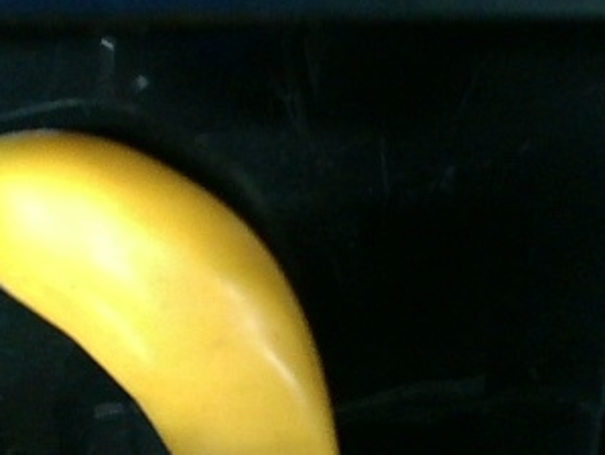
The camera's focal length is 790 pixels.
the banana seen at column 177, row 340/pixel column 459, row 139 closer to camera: banana seen at column 177, row 340
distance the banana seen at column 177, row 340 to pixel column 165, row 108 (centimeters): 5.2
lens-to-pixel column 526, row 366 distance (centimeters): 19.8
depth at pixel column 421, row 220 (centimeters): 18.2
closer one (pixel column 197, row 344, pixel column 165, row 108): pixel column 197, row 344
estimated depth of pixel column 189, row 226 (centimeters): 14.6
